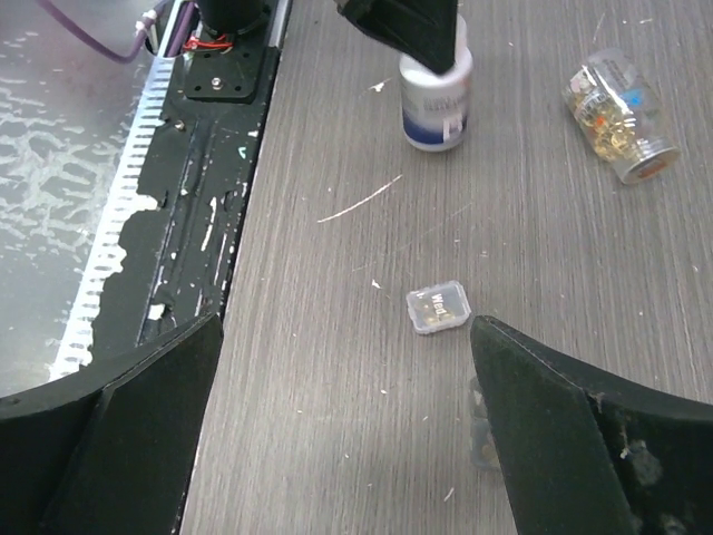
From where this photo was taken, how far away is the coloured pill box at <439, 307>? Reply in plain English. Answer: 29.9 cm from the camera.
what's the forward distance to the white pill bottle from the fingertips along the gripper's pointing direction
Reply in plain English. Answer: 20.9 cm.
How far should you strafe to line up with the white pill bottle? Reply in plain English. Answer: Estimate: 6.2 cm right.
how far left-right is the coloured pill box at <439, 307> relative to the hand
Reply in plain English. Answer: Around 6.3 cm right.
